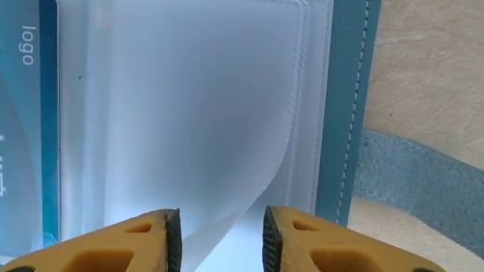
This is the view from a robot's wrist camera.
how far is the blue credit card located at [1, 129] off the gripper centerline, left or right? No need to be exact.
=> Just about 3 in to the left.
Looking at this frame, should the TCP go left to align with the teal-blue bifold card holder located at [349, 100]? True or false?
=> false
